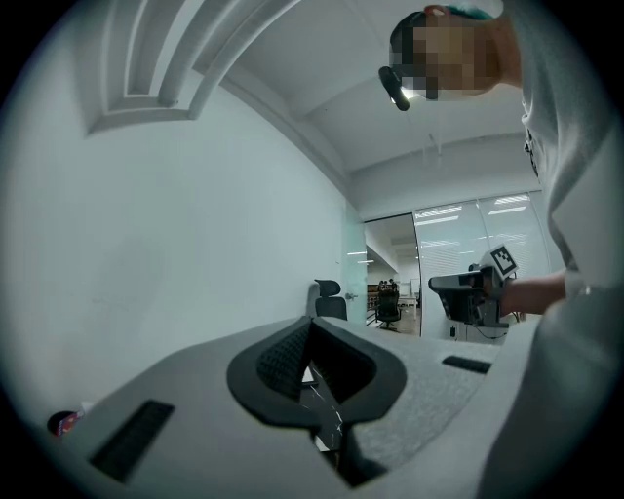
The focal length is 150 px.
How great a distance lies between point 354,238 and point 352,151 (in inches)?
67.24

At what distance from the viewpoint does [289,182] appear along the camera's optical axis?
1.293 meters

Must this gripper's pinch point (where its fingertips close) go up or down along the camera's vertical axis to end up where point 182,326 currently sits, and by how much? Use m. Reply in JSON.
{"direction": "down", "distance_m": 0.333}

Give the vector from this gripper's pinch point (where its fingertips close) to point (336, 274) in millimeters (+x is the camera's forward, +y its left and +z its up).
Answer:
(1681, -307, -273)

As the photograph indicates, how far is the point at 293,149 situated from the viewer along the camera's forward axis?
1.409m

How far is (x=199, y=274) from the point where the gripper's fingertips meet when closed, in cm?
80.2

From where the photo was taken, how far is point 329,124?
6.428 feet

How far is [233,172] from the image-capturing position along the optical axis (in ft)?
2.803

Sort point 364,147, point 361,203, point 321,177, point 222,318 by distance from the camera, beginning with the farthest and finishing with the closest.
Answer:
point 361,203, point 364,147, point 321,177, point 222,318

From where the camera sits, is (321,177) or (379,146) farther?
(379,146)

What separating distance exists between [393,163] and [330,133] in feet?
4.765

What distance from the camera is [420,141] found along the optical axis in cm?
193.5

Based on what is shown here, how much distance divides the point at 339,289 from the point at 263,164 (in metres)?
1.353

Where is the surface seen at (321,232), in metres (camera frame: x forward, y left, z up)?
(1.618, -0.109, 0.174)

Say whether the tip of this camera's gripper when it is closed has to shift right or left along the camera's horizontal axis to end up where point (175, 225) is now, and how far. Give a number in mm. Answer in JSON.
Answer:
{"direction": "left", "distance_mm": 683}

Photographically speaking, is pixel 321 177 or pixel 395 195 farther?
pixel 395 195

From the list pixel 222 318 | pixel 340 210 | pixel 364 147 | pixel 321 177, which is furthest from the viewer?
pixel 364 147

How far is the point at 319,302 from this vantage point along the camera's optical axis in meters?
1.137

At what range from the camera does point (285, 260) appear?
114.9 cm

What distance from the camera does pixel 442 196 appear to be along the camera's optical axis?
1927mm

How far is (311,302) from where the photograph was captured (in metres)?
1.341

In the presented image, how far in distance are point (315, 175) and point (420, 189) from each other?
1969 millimetres

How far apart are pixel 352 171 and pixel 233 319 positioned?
3.346m

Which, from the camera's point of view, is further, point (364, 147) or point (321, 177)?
point (364, 147)

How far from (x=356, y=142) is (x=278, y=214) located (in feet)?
7.438

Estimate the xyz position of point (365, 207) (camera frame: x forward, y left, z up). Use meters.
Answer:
(2.795, -1.074, 0.823)

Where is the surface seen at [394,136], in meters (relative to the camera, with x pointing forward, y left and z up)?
(2.006, -1.445, 1.943)
